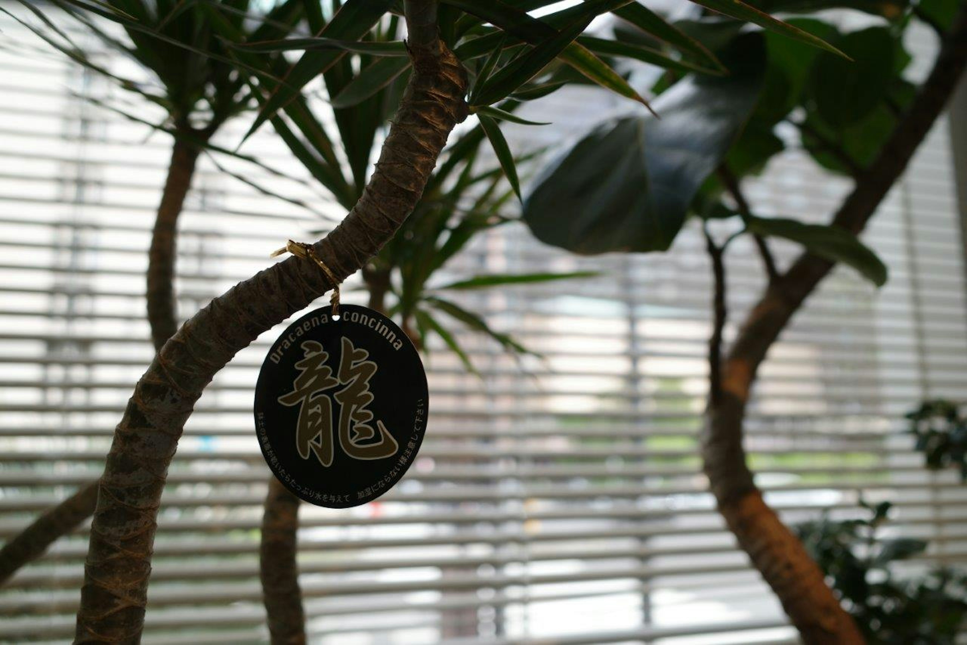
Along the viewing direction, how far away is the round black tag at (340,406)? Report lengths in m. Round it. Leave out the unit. 0.46
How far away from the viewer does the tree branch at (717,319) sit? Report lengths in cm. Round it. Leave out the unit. 69
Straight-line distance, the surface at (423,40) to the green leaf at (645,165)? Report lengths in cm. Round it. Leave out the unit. 27
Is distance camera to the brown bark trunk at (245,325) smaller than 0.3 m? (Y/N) N
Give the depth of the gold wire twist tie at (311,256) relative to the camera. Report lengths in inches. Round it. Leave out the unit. 16
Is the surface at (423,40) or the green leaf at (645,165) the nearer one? surface at (423,40)
